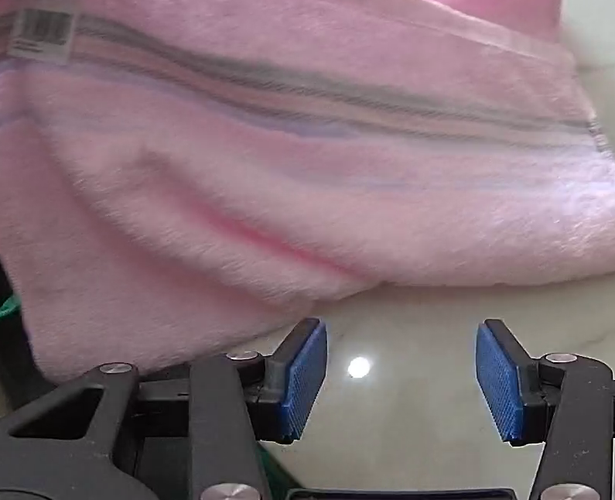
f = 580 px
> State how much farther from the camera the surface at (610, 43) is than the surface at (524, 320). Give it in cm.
approximately 4.9 centimeters
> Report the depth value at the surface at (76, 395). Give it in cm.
approximately 8.7 centimeters
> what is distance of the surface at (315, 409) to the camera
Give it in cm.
approximately 27.6 centimeters
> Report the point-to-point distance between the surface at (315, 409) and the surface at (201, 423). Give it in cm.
approximately 20.4 centimeters
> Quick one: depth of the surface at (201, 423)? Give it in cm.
approximately 8.0 centimeters
